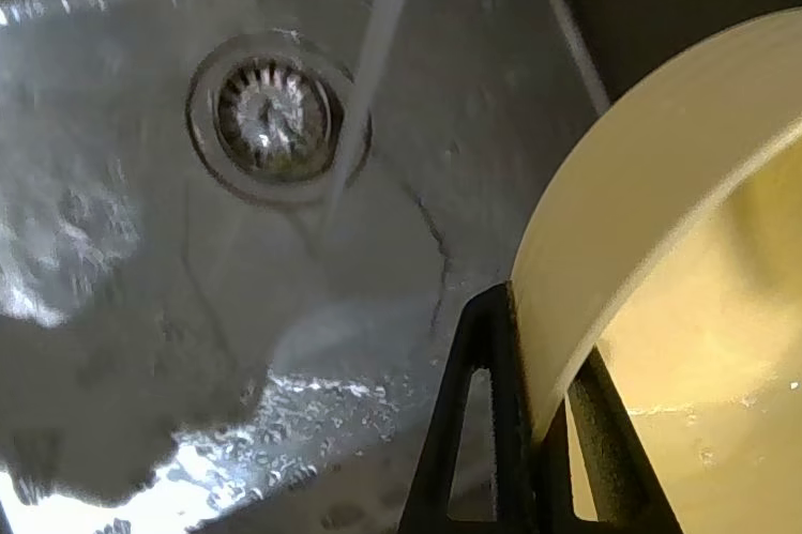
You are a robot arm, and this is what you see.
Would the NumPy slice img[:, img.shape[1] // 2:] include the drain strainer?
=> no
The drain strainer never gets reached by a sideways scan starting at the image centre if the scan goes which way, left or right?
=> right
